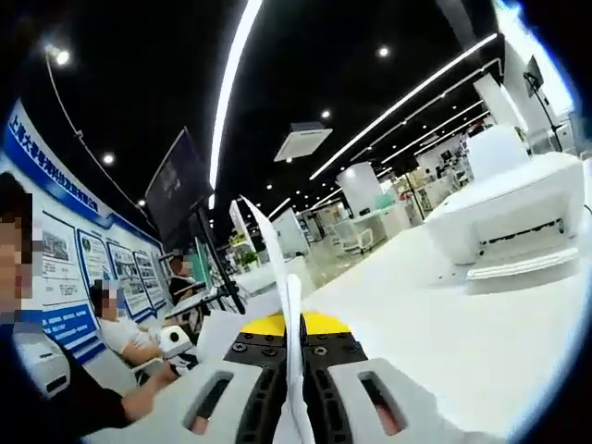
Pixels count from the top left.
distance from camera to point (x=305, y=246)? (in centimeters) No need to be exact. 268
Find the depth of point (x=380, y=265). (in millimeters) 667
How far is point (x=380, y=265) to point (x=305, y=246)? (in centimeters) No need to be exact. 202
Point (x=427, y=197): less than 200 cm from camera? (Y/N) N
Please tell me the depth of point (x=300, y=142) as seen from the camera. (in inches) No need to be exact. 131
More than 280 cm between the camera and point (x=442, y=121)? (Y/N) Y
